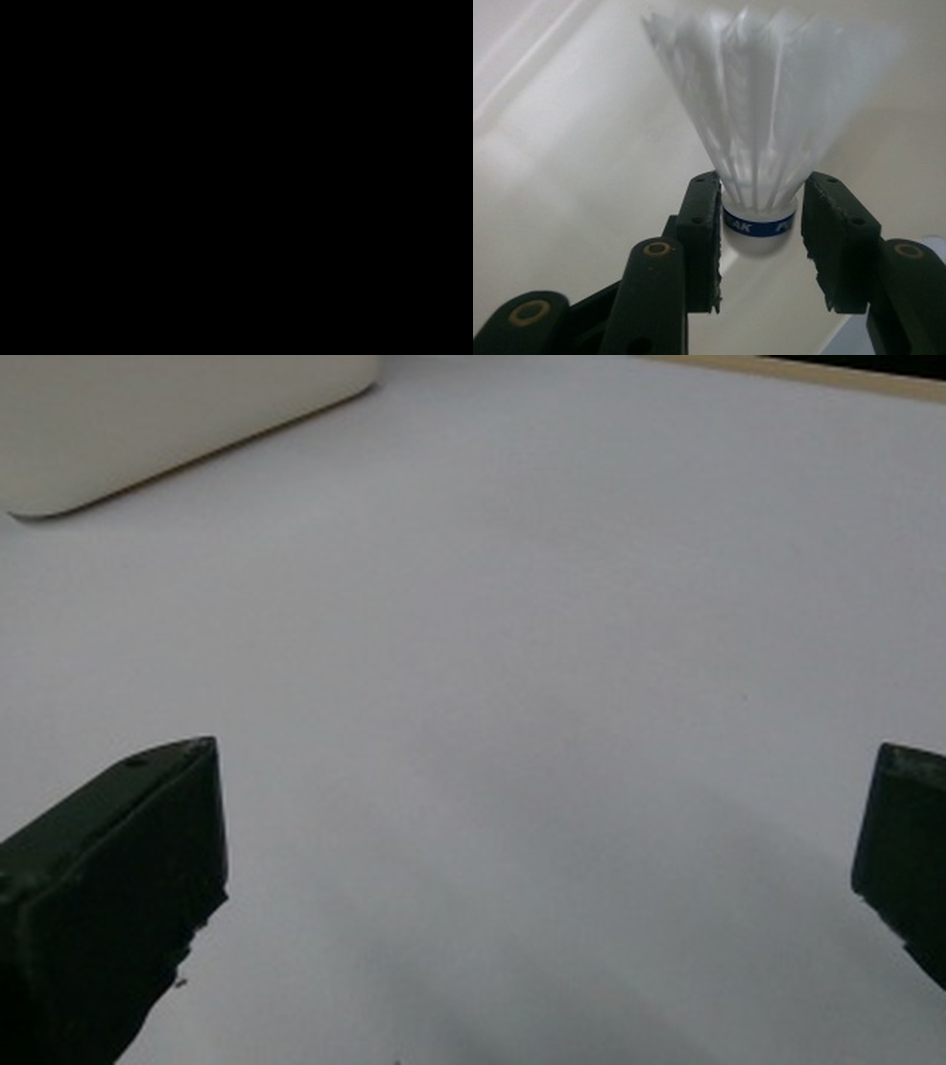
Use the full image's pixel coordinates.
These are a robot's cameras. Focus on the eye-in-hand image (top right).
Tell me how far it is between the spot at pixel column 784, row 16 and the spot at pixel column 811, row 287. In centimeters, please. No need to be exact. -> 18 centimeters
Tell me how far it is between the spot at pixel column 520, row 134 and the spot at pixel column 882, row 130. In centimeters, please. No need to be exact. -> 24 centimeters
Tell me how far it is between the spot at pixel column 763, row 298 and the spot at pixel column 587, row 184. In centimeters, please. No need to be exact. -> 14 centimeters
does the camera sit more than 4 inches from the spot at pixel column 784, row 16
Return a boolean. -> True
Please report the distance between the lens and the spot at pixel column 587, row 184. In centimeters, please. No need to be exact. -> 21 centimeters
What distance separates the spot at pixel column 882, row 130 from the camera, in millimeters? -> 208 millimeters
